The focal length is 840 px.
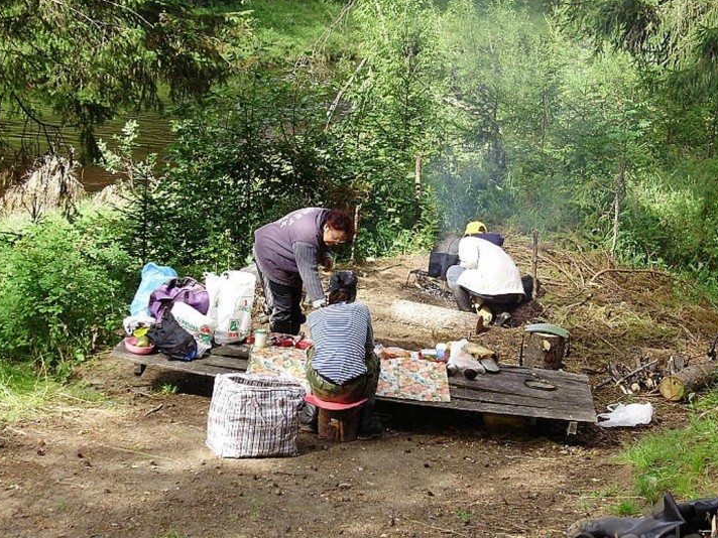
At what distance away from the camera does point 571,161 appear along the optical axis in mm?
13270

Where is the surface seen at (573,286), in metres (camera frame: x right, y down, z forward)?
(2.61, 0.22, 10.26)

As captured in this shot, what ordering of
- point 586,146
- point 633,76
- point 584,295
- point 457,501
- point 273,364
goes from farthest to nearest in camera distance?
point 633,76
point 586,146
point 584,295
point 273,364
point 457,501

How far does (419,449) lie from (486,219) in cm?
864

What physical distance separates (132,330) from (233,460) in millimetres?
1879

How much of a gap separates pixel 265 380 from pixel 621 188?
793cm

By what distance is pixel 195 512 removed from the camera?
15.2 feet

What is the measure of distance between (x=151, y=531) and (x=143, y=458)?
1.12 m

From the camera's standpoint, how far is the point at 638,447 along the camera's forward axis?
566 centimetres

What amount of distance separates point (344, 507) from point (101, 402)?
2.54 metres

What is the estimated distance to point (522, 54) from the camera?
16.1 metres

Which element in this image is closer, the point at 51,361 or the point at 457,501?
the point at 457,501

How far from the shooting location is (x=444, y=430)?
252 inches

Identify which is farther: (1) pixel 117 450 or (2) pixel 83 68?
(2) pixel 83 68

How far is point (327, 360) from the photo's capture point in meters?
5.70

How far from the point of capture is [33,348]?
23.4 feet

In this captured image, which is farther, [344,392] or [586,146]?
[586,146]

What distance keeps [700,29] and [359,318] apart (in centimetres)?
705

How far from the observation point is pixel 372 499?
16.3 ft

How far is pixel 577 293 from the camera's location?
9966 millimetres

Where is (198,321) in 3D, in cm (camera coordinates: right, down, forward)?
(-129, 43, 671)

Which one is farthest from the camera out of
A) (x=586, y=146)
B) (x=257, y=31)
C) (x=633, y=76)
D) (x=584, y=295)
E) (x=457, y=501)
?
(x=257, y=31)

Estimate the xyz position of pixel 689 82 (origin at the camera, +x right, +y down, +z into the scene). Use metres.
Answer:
(4.29, -2.43, 10.96)
